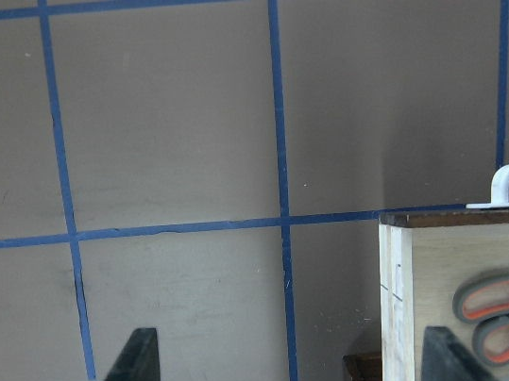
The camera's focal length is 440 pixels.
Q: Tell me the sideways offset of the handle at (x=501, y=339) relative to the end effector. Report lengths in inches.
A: 7.9 in to the right
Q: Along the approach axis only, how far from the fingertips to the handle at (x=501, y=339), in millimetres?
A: 220 mm
